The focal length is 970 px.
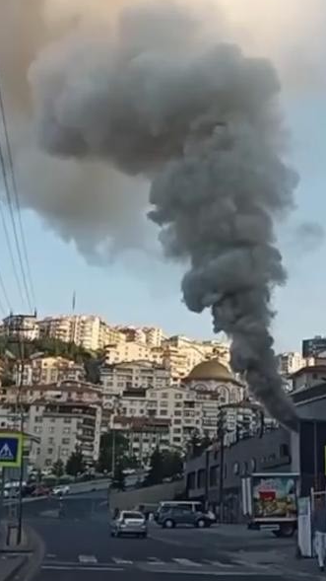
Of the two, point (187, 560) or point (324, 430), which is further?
point (324, 430)

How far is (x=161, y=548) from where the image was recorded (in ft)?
125

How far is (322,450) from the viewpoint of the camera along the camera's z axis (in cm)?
5958

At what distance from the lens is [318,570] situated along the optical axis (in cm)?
2587

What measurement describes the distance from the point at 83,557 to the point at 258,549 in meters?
11.6

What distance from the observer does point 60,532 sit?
5052cm

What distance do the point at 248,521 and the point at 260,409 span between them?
9498 mm

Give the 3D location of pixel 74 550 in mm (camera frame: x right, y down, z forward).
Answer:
(-2982, 8767, 33605)

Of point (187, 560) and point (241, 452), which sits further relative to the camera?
point (241, 452)

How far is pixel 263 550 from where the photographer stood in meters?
38.5

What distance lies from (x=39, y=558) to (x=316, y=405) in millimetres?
49615

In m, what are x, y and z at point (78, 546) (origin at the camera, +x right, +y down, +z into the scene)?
(-3.10, 9.41, 36.59)

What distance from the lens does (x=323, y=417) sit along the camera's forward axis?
7346cm

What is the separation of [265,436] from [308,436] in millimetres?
11120

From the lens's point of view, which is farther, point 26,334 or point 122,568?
point 26,334

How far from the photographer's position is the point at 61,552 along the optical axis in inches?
1247

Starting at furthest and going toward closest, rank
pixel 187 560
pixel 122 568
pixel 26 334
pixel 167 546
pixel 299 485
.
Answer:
pixel 26 334
pixel 299 485
pixel 167 546
pixel 187 560
pixel 122 568

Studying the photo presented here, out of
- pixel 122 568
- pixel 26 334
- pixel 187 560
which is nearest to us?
pixel 122 568

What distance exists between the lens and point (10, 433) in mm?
24396

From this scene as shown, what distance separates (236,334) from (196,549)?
32.9 feet

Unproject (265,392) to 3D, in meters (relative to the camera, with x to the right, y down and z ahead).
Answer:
(5.44, 5.39, 52.01)

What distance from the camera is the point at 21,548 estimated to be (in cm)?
2931

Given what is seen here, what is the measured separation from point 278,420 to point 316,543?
30.7m
